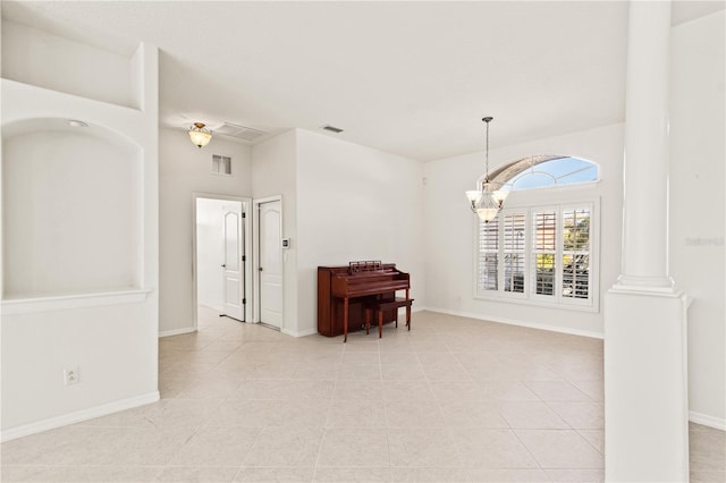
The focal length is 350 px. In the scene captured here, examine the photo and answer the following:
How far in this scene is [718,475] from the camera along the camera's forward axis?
204cm

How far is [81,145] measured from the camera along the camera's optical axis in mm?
2855

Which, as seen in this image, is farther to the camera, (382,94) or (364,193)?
(364,193)

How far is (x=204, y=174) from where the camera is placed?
5.32m

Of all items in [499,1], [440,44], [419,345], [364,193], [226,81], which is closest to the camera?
[499,1]

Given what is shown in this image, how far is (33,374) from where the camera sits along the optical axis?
2451 millimetres

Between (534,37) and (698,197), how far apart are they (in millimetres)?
1719

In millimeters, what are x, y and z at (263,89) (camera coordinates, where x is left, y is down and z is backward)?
(1041, -1601, -3719)

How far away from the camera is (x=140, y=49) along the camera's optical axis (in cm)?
290

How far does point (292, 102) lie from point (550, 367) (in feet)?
13.3

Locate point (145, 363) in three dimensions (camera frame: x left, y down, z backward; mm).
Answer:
(1788, 1004, -2918)

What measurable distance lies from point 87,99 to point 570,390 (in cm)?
468

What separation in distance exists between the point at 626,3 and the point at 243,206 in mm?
5161

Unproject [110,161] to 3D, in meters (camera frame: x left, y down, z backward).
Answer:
(2.12, -0.67, -2.98)

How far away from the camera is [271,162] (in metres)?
5.41

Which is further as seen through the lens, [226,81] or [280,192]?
[280,192]

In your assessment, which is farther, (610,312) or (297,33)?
(297,33)

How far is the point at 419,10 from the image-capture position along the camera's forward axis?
2.45 m

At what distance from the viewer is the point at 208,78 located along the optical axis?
11.5 feet

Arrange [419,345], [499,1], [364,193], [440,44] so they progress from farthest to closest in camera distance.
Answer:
[364,193] > [419,345] > [440,44] > [499,1]

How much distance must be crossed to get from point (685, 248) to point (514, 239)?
304 cm

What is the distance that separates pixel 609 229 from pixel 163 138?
6247 mm

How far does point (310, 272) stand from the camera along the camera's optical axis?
16.6 feet
